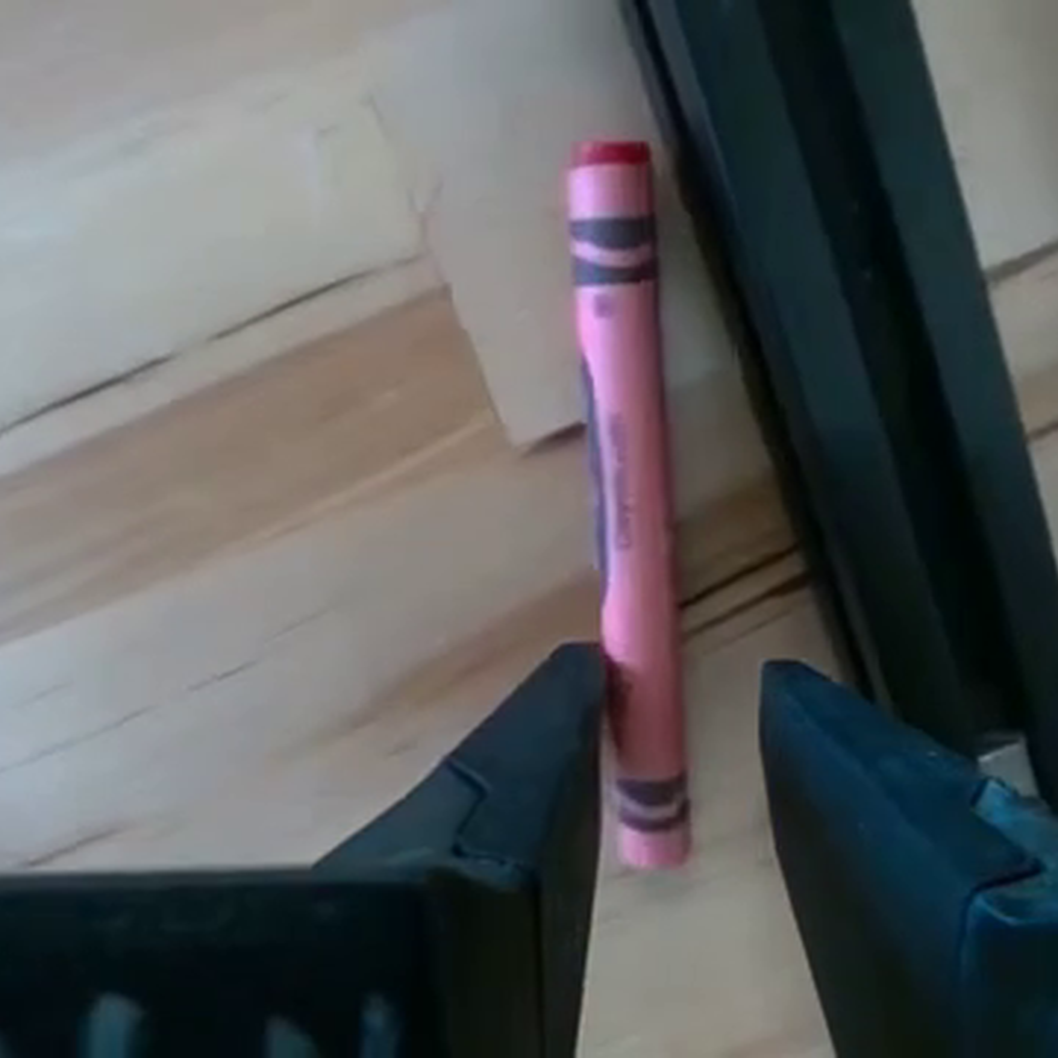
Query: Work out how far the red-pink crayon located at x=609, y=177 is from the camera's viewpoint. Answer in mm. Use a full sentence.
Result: The depth of the red-pink crayon located at x=609, y=177 is 94 millimetres.
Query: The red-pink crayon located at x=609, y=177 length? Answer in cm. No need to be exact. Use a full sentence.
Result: At full length, the red-pink crayon located at x=609, y=177 measures close to 8 centimetres.
